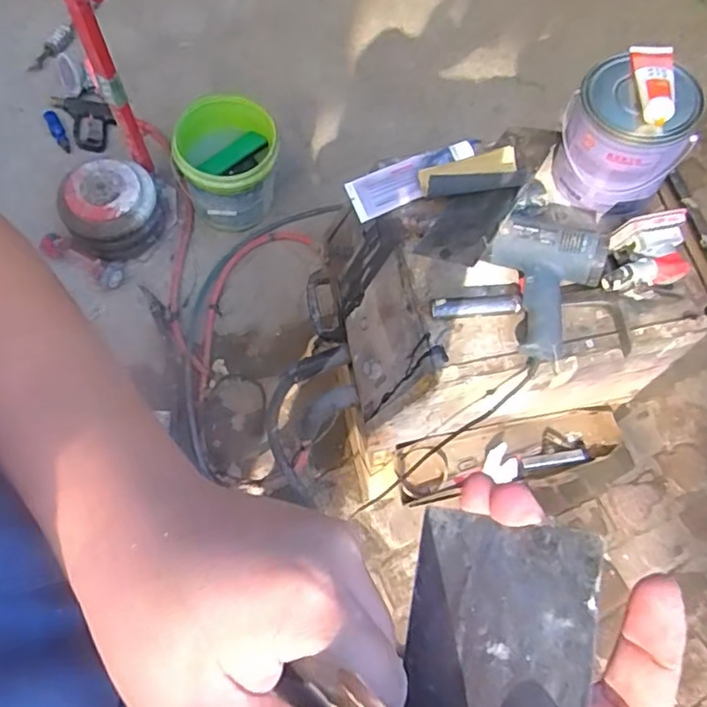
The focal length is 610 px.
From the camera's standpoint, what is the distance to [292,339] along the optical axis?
61.82 inches

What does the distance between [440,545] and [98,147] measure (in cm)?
182.0

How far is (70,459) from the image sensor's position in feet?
0.74

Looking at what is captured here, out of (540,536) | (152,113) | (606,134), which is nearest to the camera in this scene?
(540,536)

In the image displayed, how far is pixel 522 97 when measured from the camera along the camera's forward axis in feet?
6.44

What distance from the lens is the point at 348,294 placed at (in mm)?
1001

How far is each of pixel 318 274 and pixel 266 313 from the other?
0.49 metres

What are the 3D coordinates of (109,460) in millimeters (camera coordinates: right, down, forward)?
(-90, 40, 226)

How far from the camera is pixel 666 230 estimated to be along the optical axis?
790 mm

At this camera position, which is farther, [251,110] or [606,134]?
[251,110]

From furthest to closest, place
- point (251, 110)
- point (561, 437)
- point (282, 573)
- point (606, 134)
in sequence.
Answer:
point (251, 110)
point (561, 437)
point (606, 134)
point (282, 573)

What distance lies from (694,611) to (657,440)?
0.39 metres

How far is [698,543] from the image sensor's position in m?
1.38

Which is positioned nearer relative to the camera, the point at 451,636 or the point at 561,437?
the point at 451,636

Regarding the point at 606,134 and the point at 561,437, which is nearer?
the point at 606,134

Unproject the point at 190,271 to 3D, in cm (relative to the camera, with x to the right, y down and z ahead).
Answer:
(-44.4, -22.4, 165.8)

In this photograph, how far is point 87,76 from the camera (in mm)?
1738

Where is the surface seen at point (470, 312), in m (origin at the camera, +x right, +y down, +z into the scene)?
(0.156, -0.055, 0.815)

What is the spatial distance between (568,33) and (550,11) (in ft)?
0.31

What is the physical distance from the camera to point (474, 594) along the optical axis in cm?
21.7

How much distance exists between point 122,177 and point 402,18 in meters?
1.19

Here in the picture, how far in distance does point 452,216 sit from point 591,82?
250mm

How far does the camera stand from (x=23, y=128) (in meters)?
1.77
